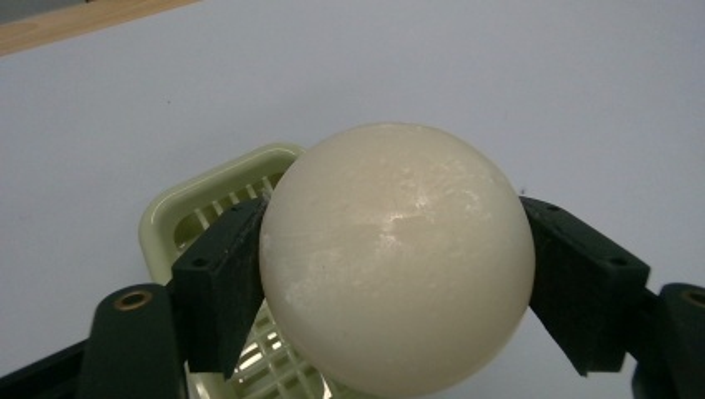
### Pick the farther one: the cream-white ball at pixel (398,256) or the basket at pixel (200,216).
the basket

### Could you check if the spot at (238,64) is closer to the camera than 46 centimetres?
yes

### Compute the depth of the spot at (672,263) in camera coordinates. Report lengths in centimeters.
about 18.7 centimetres

